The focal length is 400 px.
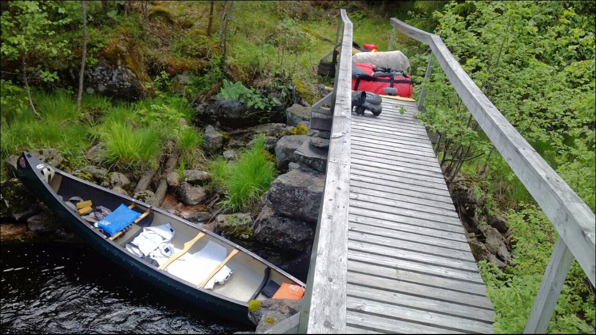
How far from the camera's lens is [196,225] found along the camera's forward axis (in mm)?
6320

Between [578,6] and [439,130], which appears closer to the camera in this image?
[439,130]

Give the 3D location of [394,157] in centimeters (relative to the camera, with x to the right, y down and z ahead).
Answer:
(108, -11, 444)

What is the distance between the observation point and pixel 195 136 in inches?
327

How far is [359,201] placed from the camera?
3570 mm

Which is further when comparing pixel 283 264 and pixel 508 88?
pixel 283 264

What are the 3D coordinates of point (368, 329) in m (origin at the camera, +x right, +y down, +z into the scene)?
(0.40, 0.92, 2.27)

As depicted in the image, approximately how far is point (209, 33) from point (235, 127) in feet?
10.7

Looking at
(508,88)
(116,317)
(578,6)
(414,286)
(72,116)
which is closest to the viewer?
(414,286)

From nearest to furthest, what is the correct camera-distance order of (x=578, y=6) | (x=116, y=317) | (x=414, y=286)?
(x=414, y=286), (x=116, y=317), (x=578, y=6)

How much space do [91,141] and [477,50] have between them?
7071mm

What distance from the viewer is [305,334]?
2037 mm

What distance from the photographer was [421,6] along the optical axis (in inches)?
372

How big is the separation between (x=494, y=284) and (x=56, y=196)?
20.3 feet

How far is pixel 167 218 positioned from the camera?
6.55 meters

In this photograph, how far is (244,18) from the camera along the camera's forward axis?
11852 millimetres

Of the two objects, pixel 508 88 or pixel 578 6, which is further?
pixel 578 6

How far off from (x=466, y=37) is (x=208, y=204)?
5090 millimetres

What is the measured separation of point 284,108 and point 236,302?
5.31m

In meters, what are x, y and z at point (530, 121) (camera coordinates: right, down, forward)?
(2.53, -0.50, 4.34)

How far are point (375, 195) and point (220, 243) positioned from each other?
10.6 feet

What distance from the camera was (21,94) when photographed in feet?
26.9

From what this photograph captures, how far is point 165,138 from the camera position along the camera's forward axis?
828cm
